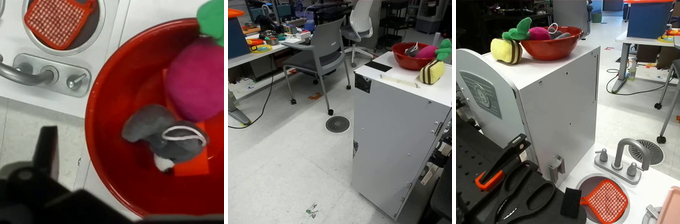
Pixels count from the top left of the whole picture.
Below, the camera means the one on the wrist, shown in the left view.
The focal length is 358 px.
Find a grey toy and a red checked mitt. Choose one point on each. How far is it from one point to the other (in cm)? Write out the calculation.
Grey toy: pixel (179, 146), depth: about 27.3 cm
Red checked mitt: pixel (58, 17), depth: about 72.5 cm
Gap across the image: about 24.4 cm
Depth gap = 72.5 - 27.3 = 45.2 cm
Straight-line distance = sqrt(gap across the image^2 + depth gap^2) = sqrt(24.4^2 + 45.2^2) = 51.4 cm
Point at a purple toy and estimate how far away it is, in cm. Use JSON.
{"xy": [210, 78], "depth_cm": 24.5}
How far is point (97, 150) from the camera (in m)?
0.282
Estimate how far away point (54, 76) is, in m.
0.717
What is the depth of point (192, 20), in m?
0.256
